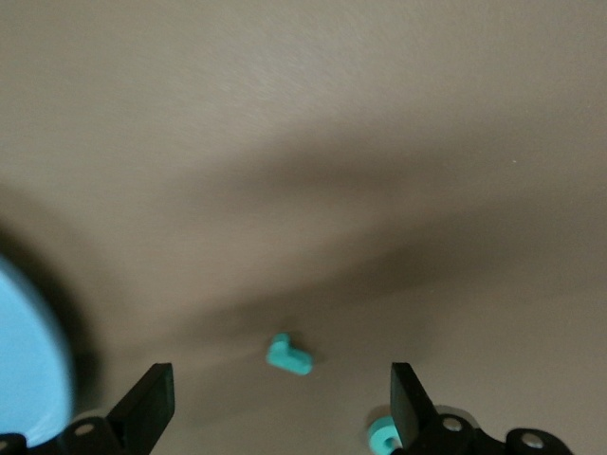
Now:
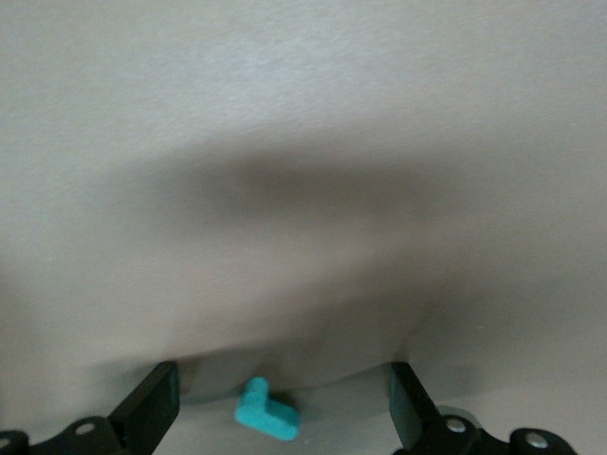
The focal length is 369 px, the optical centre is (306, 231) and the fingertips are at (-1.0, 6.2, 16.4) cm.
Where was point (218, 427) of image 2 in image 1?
[253, 362]
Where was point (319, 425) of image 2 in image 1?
[327, 364]
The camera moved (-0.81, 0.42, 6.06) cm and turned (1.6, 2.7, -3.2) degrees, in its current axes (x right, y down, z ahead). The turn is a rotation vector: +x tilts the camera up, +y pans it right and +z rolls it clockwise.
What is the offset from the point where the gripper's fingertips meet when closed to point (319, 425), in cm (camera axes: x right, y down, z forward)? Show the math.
Same point in image 1: (327, 364)
Lens distortion: small
Without the rotation = (327, 364) rotated by (-1.6, -2.7, 3.2) degrees = (302, 376)
Parallax in y = 376 - 425 = -49 px
Pixels from centre = 376 - 231 = 145 px
Depth = (focal length · move down - pixels from centre · move ahead) / parallax = (369 · 0.42 - 145 · 6.06) / (-49) = (154.98 - 878.7) / (-49) = -723.72 / (-49) = 14.8 cm
Right of the camera = (x - centre x) · depth / focal length = (319 - 306) · 14.8 / 369 = 0.5 cm
Down from the camera = (y - centre y) · depth / focal length = (425 - 231) · 14.8 / 369 = 7.8 cm
From the fingertips = (right, down, depth) - fingertips = (0.5, 7.8, 14.8) - (-1.0, 6.2, 16.4) = (1.5, 1.6, -1.6) cm
If I closed now, would that point be between the fingertips? maybe
